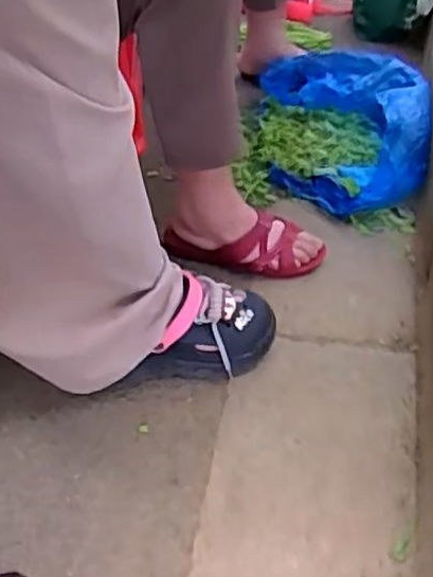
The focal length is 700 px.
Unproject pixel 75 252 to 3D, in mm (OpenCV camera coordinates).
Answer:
(-148, -37, 745)

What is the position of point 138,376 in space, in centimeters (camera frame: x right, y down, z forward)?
(-10.3, 11.6, 91.8)

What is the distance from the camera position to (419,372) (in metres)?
0.961

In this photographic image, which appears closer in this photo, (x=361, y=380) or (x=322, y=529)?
(x=322, y=529)

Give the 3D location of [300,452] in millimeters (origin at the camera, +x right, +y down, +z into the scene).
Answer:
(106, 209, 874)

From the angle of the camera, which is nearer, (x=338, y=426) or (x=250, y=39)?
(x=338, y=426)

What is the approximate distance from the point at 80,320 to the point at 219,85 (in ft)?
1.184

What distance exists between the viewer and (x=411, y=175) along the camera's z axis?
45.68 inches

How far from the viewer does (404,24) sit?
1511 millimetres

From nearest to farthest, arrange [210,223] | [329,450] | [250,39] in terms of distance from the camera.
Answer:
[329,450] < [210,223] < [250,39]

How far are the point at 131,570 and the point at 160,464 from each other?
12.9 centimetres

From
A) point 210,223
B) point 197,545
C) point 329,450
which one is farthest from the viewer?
point 210,223

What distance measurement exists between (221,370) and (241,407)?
5.7 centimetres

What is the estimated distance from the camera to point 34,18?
1.849 feet

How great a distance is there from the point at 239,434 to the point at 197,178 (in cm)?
36.7

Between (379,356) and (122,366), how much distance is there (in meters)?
0.363

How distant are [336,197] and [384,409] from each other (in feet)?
1.345

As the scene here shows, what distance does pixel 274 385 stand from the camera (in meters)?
0.939

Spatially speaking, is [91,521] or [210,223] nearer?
[91,521]

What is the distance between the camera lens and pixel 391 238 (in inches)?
44.79

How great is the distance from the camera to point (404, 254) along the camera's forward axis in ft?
3.640

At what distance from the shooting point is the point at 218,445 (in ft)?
2.852

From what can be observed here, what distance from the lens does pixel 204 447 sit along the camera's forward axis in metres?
0.865
